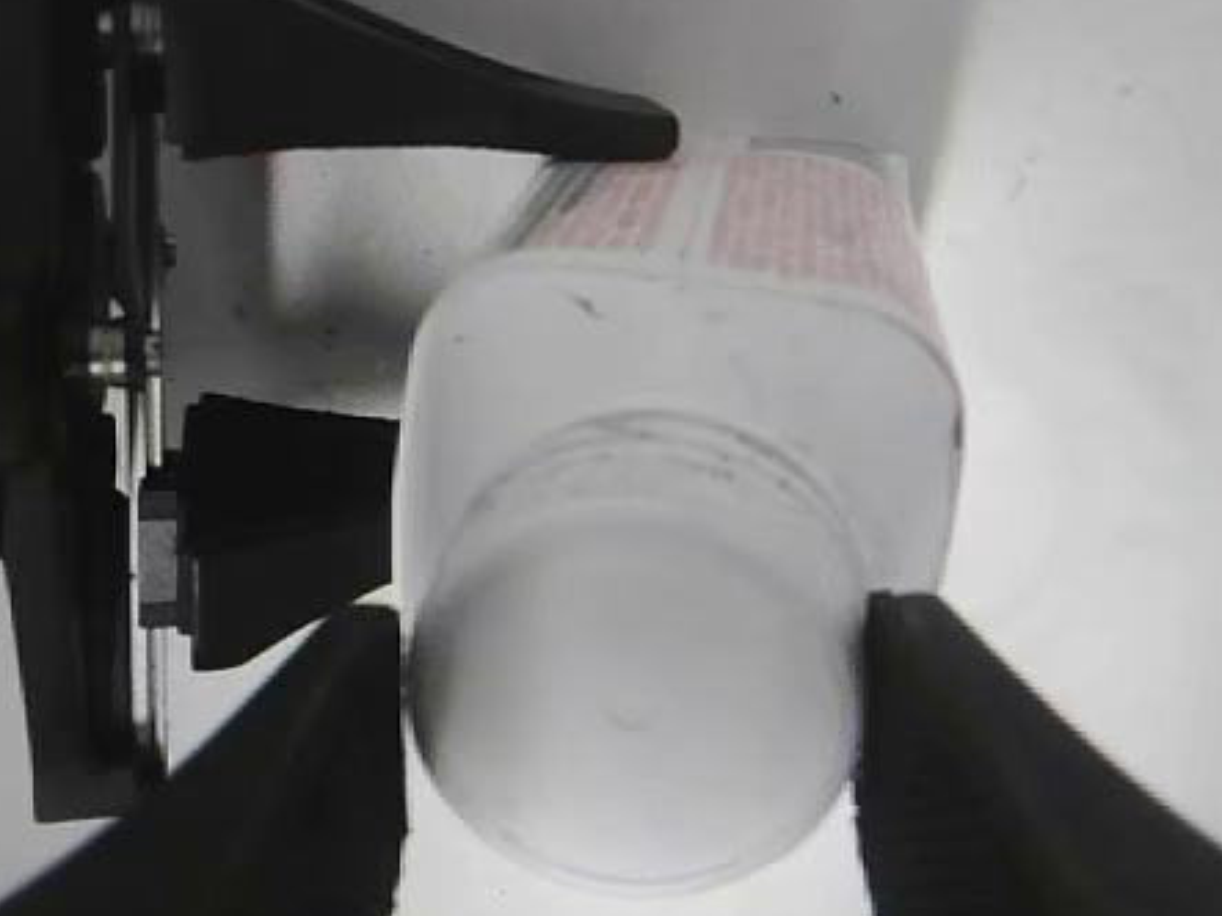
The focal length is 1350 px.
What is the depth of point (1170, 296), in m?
0.22
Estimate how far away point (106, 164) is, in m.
0.17
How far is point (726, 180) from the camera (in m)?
0.17
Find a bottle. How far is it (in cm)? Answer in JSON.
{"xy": [679, 440], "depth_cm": 11.7}
